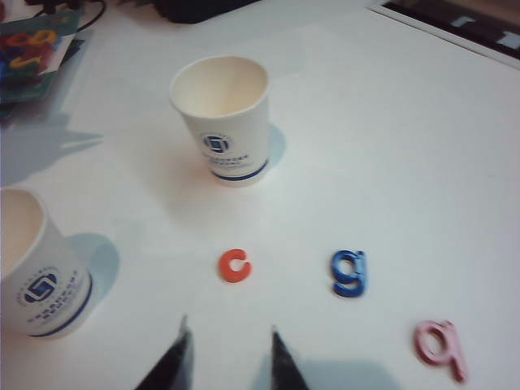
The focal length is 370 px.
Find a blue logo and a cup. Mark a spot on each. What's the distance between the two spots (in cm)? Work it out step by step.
Blue logo: pixel (42, 288), depth ≈ 20.6 cm
Cup: pixel (219, 93), depth ≈ 29.9 cm
Difference across the image ≈ 16.0 cm
Depth difference = 29.9 - 20.6 = 9.3 cm
Straight-line distance = sqrt(difference across the image^2 + depth difference^2) = sqrt(16.0^2 + 9.3^2) = 18.5 cm
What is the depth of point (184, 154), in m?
0.343
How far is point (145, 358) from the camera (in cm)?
23.2
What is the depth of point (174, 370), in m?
0.081
